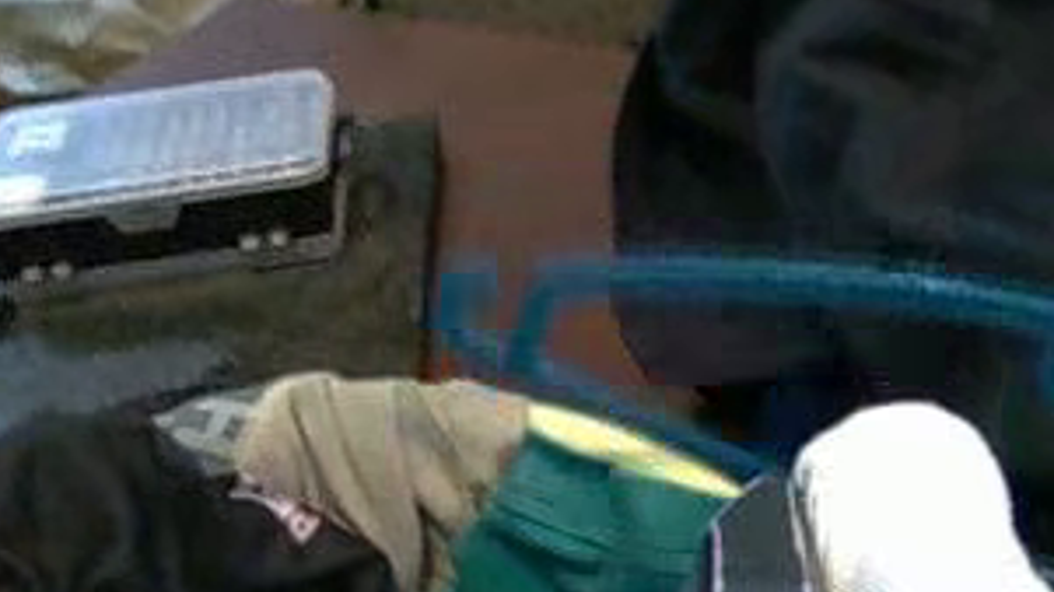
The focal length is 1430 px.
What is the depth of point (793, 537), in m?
0.09
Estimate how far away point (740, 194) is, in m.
0.47
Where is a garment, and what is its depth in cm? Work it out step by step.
Location: (397, 460)
Opposite edges: (258, 409), (475, 515)
Size in pixels = sqrt((475 - 258)**2 + (515 - 409)**2) = 242 px
True size ~ 7.0 cm
Distance from the camera = focal length * true size / size in pixels = 1430 * 7.0 / 242 = 41.4 cm
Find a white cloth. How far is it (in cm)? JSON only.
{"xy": [905, 502], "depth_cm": 9.4}
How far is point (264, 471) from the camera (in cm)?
40.3
